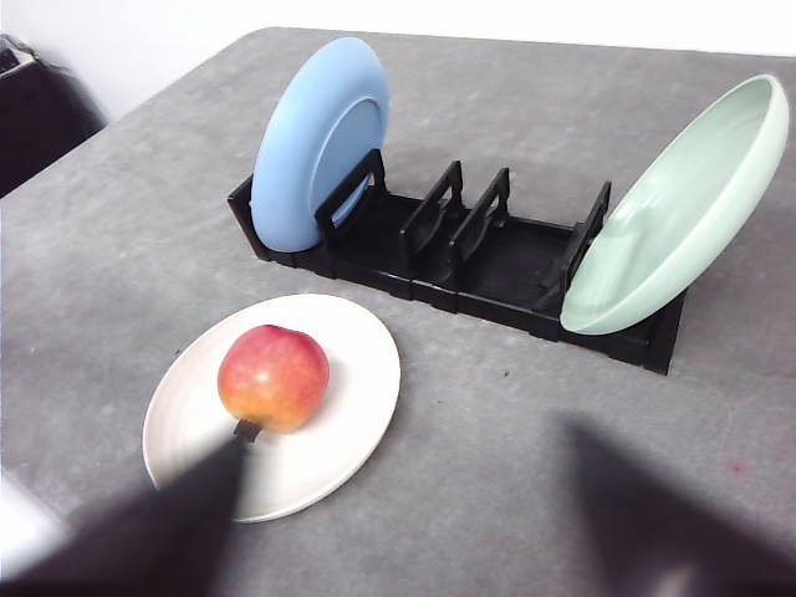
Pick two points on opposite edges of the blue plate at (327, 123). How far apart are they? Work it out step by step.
True span ≈ 18.6 cm
Opposite edges: (257, 235), (374, 53)
Span in pixels = √((374 − 257)² + (235 − 53)²) = 216 px
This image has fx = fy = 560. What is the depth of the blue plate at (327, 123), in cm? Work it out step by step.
Depth = focal length × true span ÷ span in pixels = 560 × 18.6 ÷ 216 = 48.2 cm
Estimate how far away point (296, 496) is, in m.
0.39
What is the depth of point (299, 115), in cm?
42.3
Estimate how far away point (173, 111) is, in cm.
87.9
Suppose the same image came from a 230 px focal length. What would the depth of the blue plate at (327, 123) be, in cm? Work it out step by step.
Depth = focal length × true span ÷ span in pixels = 230 × 18.6 ÷ 216 = 19.8 cm
